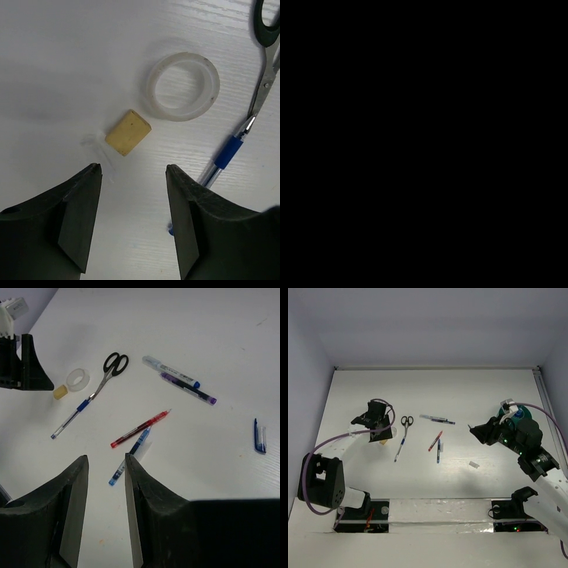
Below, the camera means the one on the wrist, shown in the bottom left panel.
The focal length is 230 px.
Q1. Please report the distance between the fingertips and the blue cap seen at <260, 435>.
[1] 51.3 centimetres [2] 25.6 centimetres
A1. [2]

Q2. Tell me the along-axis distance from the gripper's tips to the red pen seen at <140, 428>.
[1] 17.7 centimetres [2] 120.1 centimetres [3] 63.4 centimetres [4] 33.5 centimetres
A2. [1]

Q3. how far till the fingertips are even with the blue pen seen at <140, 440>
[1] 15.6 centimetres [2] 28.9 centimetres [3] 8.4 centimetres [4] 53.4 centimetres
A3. [1]

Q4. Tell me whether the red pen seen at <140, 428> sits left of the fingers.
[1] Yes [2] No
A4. [2]

